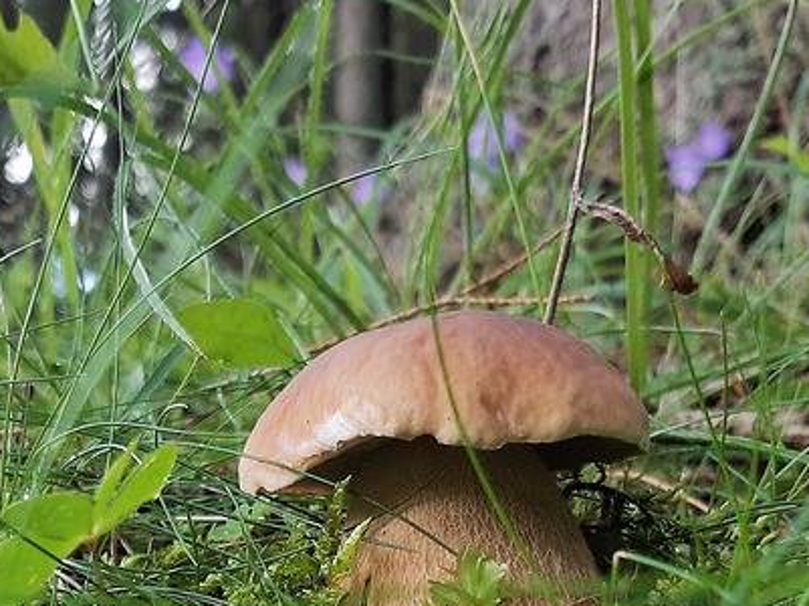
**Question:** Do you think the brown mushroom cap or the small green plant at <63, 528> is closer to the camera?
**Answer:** Closer: the small green plant

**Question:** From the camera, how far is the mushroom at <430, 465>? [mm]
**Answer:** Approximately 370 mm.

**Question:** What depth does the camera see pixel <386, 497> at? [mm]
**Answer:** The depth is 373 mm.

